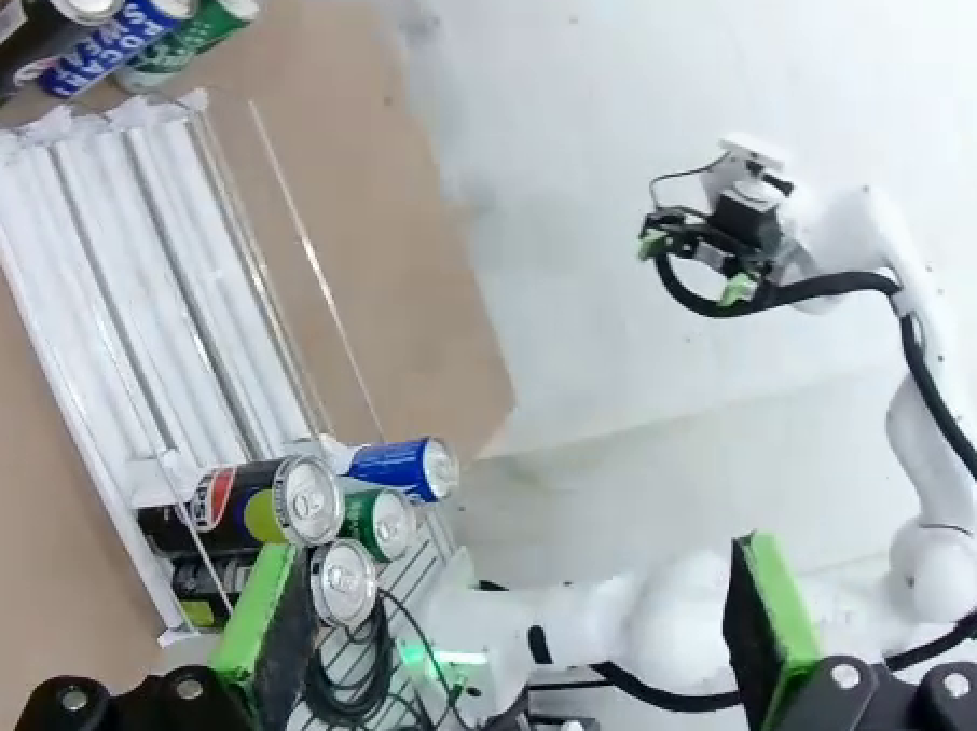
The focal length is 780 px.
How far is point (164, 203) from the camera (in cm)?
59.1
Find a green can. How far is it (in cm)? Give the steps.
Position in the image: (378, 518)
Edges: (378, 490), (378, 561)
Apparent span = 561 - 490 = 71 px
Physical span ≈ 4.8 cm
Depth = focal length * physical span / apparent span = 780 * 4.8 / 71 = 52.7 cm
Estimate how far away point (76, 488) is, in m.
0.47
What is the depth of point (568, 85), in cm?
182.9
